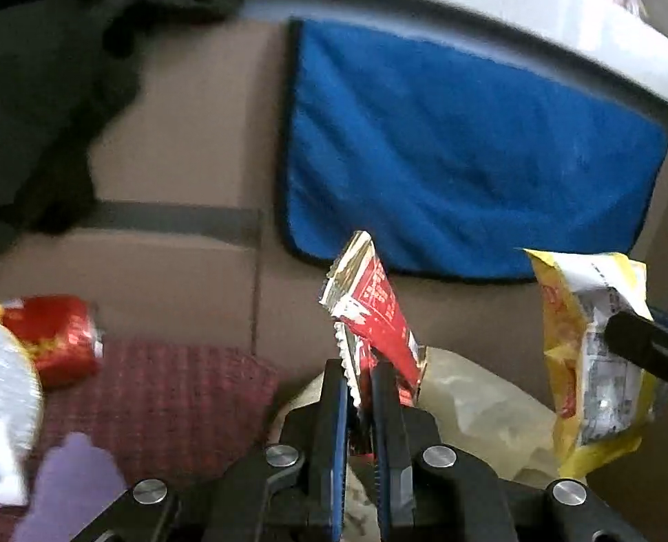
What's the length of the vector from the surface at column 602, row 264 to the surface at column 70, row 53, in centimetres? 28.2 cm.
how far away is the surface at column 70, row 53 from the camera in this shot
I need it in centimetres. 17.4 cm.
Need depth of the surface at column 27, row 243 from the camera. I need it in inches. 10.3 in.
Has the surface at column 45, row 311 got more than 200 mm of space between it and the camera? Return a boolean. True
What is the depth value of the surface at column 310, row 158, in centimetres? 25.5 cm.
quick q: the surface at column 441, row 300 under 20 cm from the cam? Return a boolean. False
